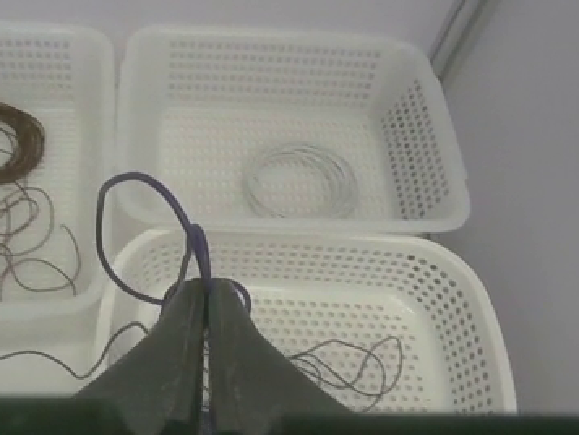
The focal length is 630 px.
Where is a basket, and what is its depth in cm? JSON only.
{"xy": [211, 96], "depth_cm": 79.0}
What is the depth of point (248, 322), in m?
0.11
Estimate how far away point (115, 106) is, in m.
0.67
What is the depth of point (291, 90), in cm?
78.9
